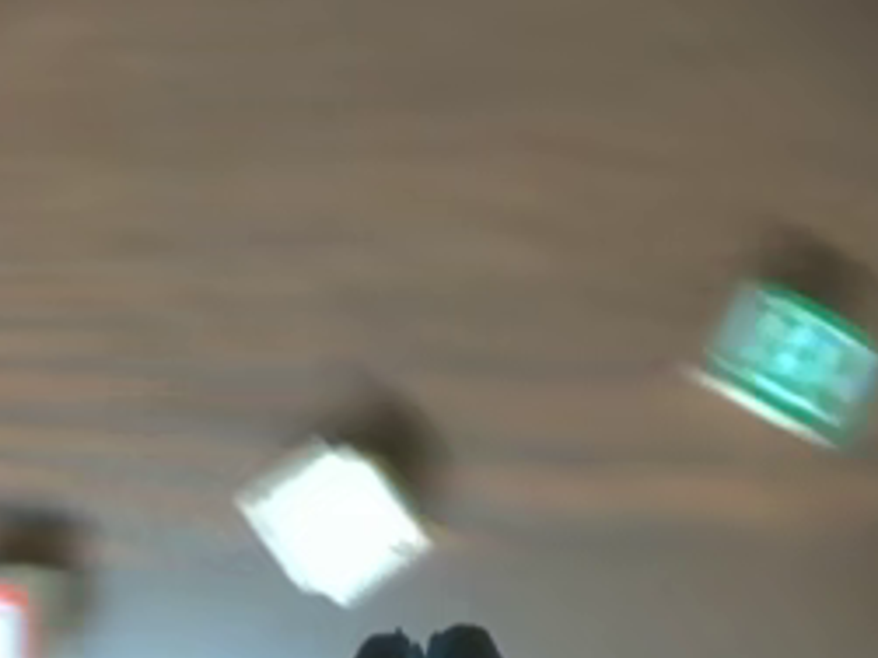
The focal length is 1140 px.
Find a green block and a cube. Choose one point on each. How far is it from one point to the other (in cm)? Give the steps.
Green block: pixel (795, 362), depth ~ 29.8 cm
Cube: pixel (323, 502), depth ~ 30.6 cm
Gap across the image ~ 13.0 cm
Depth gap = 30.6 - 29.8 = 0.8 cm
Total distance = sqrt(gap across the image**2 + depth gap**2) = sqrt(13.0**2 + 0.8**2) = 13.0 cm
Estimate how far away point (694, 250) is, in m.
0.332
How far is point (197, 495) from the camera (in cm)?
33.9
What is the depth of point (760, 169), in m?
0.332
